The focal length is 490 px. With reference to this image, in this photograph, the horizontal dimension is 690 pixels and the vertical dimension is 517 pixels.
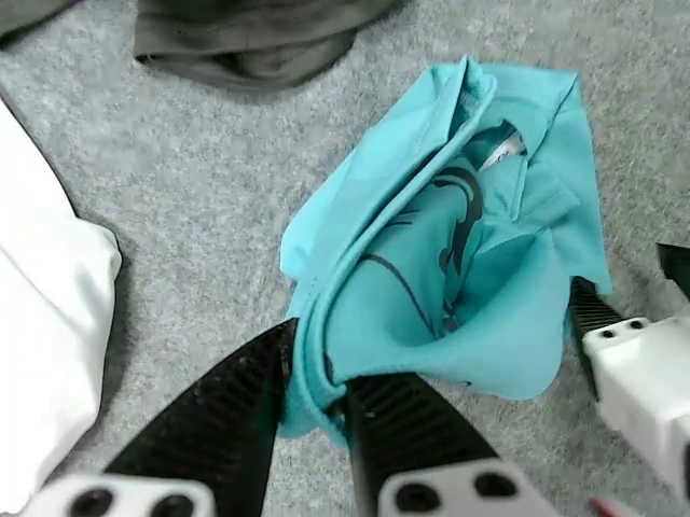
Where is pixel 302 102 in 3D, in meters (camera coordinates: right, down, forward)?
(-0.014, -0.076, 0.246)

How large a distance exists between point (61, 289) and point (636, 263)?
303 millimetres

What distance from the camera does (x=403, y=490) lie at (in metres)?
0.07

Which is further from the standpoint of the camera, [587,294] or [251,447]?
[587,294]

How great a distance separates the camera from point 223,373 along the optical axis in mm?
109

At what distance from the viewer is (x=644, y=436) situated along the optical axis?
16.3 cm

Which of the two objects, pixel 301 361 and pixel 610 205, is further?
pixel 610 205

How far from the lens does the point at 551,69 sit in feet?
0.79

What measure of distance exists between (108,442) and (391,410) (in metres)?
0.24

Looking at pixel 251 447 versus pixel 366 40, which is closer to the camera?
pixel 251 447

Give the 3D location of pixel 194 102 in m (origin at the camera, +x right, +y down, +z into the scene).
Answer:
(-0.068, -0.076, 0.248)

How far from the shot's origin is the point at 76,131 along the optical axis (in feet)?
0.83

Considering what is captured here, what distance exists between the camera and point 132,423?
0.917 feet

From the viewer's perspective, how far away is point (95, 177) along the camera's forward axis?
256mm

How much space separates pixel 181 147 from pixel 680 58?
251 millimetres

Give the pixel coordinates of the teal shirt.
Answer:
[452, 248]

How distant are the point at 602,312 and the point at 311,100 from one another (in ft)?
0.53

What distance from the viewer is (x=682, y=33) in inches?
9.32
